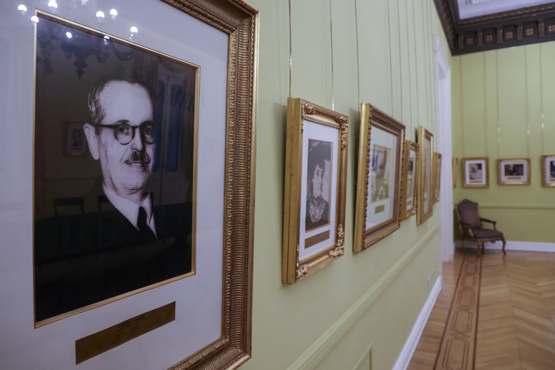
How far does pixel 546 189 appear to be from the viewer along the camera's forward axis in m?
7.50

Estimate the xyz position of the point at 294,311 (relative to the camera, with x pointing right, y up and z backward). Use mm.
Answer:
(66, -481, -1344)

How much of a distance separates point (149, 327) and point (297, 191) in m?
0.65

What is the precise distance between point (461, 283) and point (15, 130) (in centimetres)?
619

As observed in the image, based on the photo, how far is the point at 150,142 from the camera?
70cm

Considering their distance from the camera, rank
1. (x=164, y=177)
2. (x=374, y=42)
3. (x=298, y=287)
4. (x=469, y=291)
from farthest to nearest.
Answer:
(x=469, y=291), (x=374, y=42), (x=298, y=287), (x=164, y=177)

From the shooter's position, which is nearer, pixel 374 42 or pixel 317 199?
pixel 317 199

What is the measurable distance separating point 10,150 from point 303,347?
124 centimetres

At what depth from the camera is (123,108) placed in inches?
25.3

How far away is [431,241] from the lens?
4443mm

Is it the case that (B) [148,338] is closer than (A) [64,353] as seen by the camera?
No

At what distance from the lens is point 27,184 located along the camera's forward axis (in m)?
0.52

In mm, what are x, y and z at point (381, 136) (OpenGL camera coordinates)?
(640, 297, -2164)

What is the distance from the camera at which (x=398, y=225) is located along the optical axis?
263 cm

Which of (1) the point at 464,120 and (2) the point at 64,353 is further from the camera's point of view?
(1) the point at 464,120

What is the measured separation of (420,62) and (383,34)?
154 centimetres

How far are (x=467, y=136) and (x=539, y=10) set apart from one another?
2695 millimetres

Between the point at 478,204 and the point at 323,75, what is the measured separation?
7.92 meters

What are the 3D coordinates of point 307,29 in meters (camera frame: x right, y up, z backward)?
(0.12, 0.62, -1.40)

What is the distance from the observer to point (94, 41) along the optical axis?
60cm

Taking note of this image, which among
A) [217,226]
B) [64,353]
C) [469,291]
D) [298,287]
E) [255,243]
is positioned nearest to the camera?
[64,353]

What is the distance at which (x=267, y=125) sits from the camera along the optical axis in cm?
116

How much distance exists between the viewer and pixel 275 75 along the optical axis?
3.89 feet
